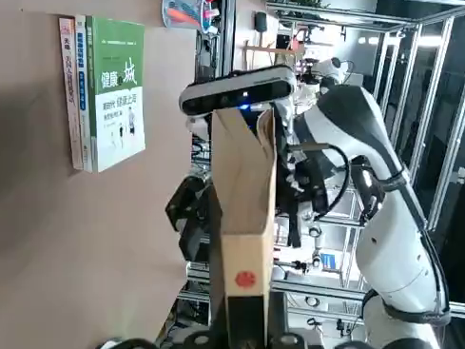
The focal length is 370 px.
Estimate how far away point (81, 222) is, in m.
0.644
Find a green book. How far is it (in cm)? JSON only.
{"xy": [114, 40], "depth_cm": 58.6}
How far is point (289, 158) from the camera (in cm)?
40.9
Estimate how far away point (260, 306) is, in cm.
10.4
